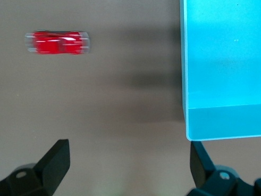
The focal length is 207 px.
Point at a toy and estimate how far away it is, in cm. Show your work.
Position in the image: (58, 43)
Edge pixels: (25, 42), (89, 42)
Size in pixels = 89 − 25 = 64 px
Physical size ≈ 13.3 cm
Depth = focal length × physical size ÷ size in pixels = 207 × 13.3 ÷ 64 = 43.0 cm
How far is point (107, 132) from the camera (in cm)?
49.5
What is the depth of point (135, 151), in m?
0.514
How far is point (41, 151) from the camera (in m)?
0.517
